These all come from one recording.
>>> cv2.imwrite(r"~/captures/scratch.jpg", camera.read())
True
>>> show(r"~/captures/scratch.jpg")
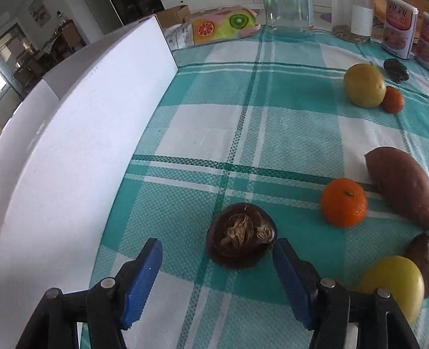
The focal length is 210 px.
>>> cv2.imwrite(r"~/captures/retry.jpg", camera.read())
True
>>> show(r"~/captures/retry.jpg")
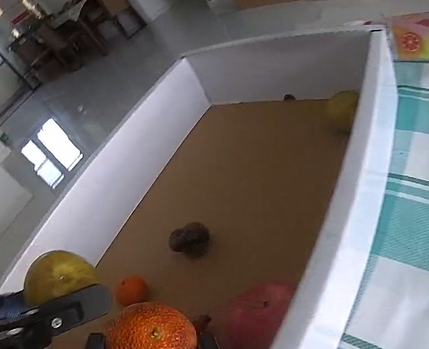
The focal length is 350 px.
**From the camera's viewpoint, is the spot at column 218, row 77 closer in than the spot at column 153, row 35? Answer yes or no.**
yes

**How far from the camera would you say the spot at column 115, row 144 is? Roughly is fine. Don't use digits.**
sixteen inches

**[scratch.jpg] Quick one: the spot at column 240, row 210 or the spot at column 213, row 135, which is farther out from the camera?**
the spot at column 213, row 135

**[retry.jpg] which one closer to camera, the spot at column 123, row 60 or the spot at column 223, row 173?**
the spot at column 223, row 173

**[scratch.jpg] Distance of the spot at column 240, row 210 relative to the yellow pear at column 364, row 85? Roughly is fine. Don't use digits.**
seven inches

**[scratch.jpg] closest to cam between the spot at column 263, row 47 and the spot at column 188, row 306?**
the spot at column 188, row 306

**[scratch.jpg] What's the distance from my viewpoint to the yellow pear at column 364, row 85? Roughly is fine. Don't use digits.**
six inches

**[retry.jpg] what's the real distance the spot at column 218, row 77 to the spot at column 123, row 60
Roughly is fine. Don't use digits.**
one hundred twenty-two inches

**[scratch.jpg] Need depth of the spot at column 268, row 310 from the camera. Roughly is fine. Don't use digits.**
four inches

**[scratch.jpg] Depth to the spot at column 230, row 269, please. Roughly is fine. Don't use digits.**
five inches

